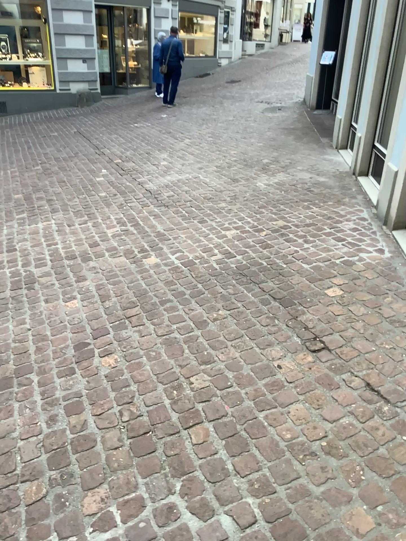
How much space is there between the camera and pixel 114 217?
14.3 feet

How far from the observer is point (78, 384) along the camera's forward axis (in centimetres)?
221

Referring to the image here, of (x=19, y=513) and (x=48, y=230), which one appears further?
(x=48, y=230)

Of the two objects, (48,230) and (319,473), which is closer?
(319,473)

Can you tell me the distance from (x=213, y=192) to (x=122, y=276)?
1892mm

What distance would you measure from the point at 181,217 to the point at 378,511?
3.06 meters

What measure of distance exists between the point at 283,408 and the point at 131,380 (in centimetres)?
75

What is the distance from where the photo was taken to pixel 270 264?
3.18 meters

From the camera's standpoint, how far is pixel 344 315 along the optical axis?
8.36 ft

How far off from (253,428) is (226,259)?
5.30 ft

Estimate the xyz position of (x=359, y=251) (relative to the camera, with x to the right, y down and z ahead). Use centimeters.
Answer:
(116, -10, 331)

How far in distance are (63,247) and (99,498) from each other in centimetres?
254

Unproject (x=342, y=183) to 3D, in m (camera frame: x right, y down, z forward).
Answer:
(1.48, -0.85, 4.73)

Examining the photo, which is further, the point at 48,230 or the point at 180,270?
the point at 48,230

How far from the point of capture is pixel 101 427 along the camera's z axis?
76.3 inches

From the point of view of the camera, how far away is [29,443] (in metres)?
1.90

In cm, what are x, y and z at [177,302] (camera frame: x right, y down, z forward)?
(-15, 24, 282)

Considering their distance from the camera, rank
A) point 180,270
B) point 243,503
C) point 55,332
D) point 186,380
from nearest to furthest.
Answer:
point 243,503, point 186,380, point 55,332, point 180,270

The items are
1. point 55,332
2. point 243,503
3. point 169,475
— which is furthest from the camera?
point 55,332

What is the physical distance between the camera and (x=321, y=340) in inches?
92.5

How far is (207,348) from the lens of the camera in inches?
93.3

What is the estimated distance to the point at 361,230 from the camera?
3656 mm

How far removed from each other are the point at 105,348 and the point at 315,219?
225 centimetres
